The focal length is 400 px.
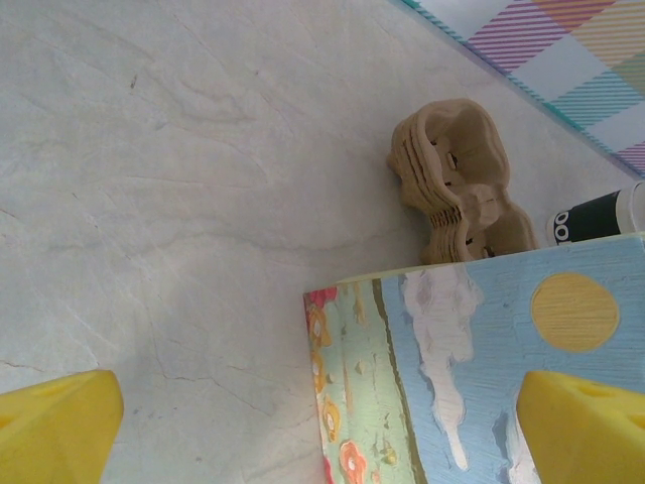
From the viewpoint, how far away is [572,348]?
0.494 feet

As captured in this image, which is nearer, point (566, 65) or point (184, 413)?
point (184, 413)

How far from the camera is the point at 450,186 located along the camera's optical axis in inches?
16.17

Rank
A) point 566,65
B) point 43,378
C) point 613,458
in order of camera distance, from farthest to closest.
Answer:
1. point 566,65
2. point 43,378
3. point 613,458

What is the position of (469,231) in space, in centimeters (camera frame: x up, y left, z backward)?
(1.1, -14.3, -37.0)

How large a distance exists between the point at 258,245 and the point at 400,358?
0.17 meters

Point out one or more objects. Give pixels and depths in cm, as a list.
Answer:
- black cup (595, 217): 47.2 cm
- paper bag (474, 373): 18.9 cm

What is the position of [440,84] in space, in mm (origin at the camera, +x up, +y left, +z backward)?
(201, -157, -497)

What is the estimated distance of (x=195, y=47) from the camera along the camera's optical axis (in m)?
0.36

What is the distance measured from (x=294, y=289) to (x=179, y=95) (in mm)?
200

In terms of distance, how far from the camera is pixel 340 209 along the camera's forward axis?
39.7cm

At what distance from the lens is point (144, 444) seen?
28.6cm

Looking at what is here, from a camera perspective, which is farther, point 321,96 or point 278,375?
point 321,96

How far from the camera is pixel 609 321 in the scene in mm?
140

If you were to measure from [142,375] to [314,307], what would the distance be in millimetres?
144

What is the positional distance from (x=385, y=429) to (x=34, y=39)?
0.39 metres

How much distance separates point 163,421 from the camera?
29.4 cm

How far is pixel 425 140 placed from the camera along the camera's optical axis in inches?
14.01
